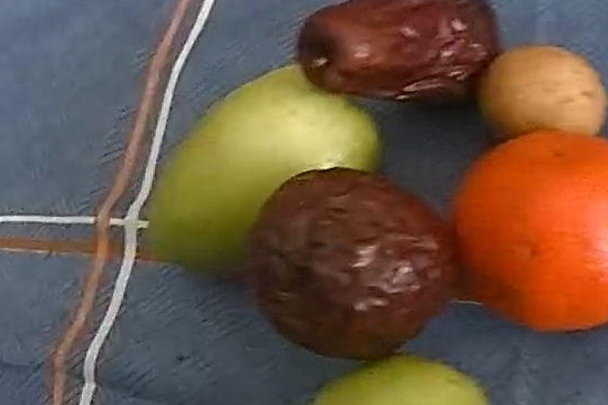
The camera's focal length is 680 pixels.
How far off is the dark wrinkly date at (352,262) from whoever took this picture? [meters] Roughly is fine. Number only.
0.10

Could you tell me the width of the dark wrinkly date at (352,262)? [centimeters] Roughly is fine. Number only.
3

